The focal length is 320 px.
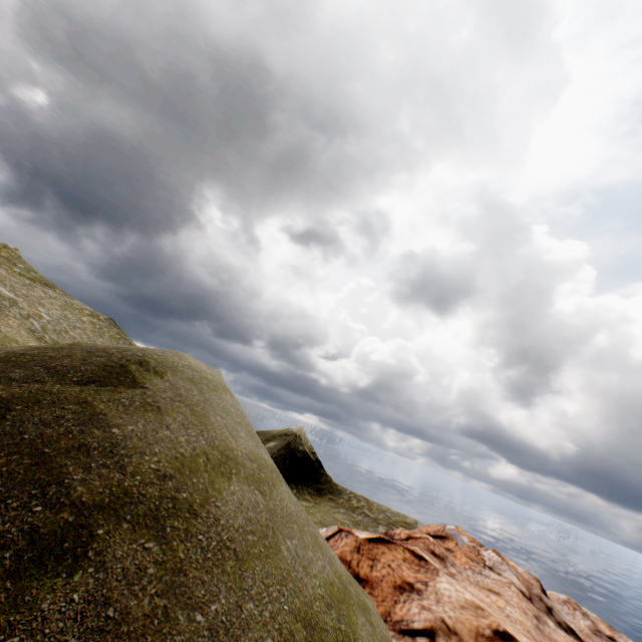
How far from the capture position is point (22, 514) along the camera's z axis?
4.30 metres

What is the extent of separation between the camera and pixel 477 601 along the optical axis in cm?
1185

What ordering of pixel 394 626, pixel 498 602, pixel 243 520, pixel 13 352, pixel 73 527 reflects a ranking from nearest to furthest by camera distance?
pixel 73 527
pixel 243 520
pixel 13 352
pixel 394 626
pixel 498 602

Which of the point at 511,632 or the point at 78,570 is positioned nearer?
the point at 78,570

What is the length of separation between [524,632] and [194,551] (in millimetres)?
15466

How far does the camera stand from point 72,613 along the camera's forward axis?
12.2 ft

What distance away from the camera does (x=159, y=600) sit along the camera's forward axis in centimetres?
433

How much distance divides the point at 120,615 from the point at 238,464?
3.81 m

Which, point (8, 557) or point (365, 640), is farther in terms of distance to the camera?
point (365, 640)

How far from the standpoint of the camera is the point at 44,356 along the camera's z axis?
26.2ft

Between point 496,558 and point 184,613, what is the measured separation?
21.7m

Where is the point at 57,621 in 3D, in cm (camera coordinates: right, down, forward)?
(-295, 337, 360)

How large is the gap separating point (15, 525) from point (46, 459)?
1.04 meters

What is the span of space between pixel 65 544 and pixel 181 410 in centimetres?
351

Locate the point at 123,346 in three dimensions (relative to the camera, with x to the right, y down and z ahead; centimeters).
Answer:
(-600, 78, 977)

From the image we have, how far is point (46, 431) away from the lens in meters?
5.51

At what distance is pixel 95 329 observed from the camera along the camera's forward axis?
122 feet

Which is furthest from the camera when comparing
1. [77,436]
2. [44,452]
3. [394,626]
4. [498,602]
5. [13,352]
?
[498,602]

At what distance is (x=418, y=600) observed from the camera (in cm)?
1084

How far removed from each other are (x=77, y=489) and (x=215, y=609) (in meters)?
2.72

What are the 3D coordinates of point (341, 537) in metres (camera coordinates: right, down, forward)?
(0.94, 9.92, 14.73)

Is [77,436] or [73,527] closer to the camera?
[73,527]

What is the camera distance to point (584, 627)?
24234 mm
